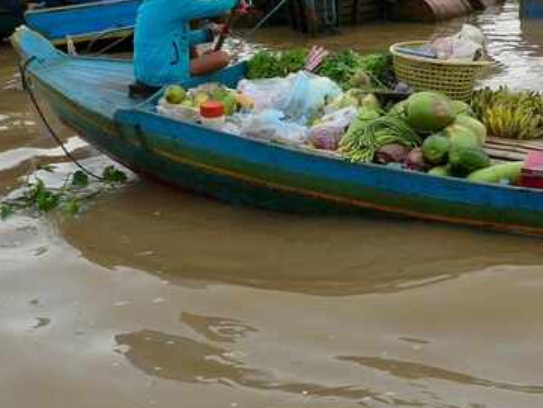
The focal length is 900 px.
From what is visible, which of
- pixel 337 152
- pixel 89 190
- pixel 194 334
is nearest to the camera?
pixel 194 334

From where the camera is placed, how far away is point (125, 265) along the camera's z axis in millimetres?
4603

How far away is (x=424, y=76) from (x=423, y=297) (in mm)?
2000

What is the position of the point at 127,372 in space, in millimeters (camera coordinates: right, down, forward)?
(-513, 618, 3513)

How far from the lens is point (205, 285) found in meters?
4.26

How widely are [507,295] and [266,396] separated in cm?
119

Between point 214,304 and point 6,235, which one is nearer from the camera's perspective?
point 214,304

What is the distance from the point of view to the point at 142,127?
5.15 metres

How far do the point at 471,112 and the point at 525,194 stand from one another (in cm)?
121

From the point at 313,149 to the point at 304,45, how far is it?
6.73 metres

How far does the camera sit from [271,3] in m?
12.2

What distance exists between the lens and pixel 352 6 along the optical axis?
12.1 meters

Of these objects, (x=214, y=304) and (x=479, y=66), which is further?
(x=479, y=66)

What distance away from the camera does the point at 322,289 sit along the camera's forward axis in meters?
4.09

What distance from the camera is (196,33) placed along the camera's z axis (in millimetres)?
5902

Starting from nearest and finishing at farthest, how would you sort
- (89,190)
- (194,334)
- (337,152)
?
(194,334) → (337,152) → (89,190)

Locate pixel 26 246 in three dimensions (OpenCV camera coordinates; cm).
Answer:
(-123, 21, 499)

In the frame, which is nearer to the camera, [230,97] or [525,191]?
[525,191]

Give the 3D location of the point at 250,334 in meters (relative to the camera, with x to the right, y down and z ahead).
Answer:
(-0.07, 0.52, 3.72)

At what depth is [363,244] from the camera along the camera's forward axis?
4.53 metres

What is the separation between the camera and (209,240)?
484 centimetres

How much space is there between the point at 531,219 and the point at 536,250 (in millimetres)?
155

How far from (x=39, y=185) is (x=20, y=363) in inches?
86.5
